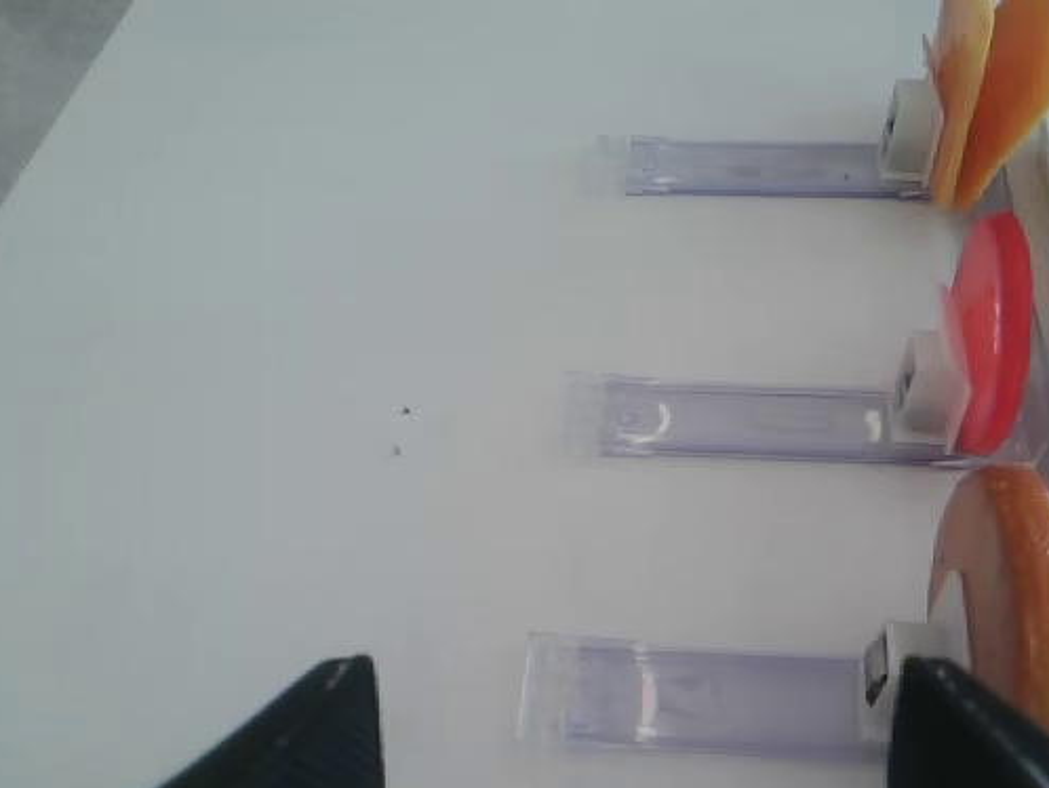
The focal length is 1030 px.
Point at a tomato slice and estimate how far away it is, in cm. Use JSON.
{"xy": [993, 283], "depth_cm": 33.2}
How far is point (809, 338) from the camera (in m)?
0.42
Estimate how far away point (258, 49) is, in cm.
55.5
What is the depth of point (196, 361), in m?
0.42
